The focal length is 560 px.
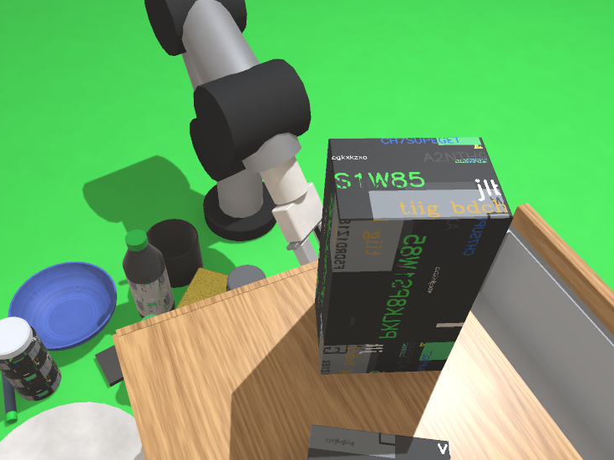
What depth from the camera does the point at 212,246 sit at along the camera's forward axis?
3.338ft

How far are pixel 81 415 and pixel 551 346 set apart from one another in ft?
2.049

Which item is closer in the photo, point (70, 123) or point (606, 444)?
point (606, 444)

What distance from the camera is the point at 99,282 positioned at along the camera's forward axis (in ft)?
3.052

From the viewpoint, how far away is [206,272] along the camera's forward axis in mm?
931

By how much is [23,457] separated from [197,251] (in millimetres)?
382

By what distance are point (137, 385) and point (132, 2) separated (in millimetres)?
1450

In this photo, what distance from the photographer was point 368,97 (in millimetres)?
1331

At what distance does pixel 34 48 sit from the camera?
4.645 ft

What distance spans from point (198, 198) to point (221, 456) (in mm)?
773

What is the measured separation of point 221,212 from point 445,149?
74.4cm

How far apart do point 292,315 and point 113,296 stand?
556 millimetres

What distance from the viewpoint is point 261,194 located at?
102.3 cm

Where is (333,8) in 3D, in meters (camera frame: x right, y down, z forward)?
(0.076, -0.627, 1.601)

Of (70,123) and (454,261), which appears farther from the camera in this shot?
(70,123)

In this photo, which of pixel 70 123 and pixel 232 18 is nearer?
pixel 232 18

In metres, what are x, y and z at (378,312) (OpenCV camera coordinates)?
(0.044, 0.051, 0.349)

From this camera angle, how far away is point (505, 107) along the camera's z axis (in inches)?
52.13

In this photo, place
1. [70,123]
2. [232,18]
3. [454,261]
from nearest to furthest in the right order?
[454,261] → [232,18] → [70,123]

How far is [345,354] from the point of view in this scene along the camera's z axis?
1.269 ft

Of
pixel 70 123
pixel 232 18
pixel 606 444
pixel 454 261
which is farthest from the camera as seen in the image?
pixel 70 123

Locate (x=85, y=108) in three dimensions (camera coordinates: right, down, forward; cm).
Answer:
(-49.8, -27.2, 126.5)

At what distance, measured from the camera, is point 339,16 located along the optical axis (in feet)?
5.165
